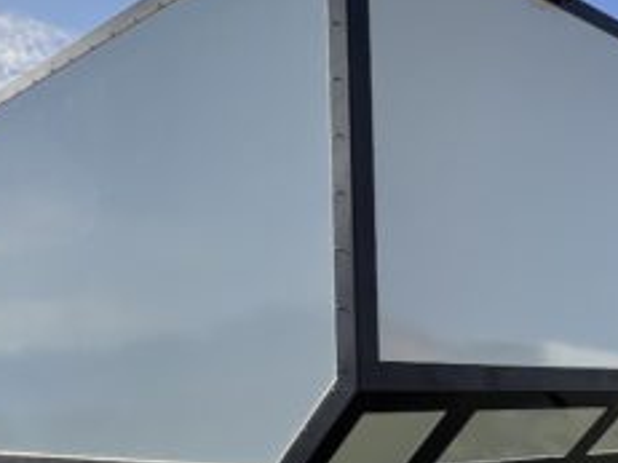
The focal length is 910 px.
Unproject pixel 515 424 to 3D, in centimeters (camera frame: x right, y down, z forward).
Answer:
(88, 83, 390)

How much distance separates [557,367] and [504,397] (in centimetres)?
40

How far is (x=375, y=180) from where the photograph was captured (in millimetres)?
3186

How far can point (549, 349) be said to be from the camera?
3.91 metres

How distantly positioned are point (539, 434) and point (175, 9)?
250 cm

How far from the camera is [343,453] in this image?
3.24m

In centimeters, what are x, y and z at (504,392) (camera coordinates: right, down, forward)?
(77, 64, 360)

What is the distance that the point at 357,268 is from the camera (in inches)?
120

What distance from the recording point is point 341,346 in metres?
3.05

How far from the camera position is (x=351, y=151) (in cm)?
314

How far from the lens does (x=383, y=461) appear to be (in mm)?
3474

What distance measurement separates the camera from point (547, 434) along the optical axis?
4167mm

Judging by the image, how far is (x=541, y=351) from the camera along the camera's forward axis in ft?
12.6

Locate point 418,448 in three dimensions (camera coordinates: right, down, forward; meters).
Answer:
(0.43, 0.85, 3.56)

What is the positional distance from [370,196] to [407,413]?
807mm
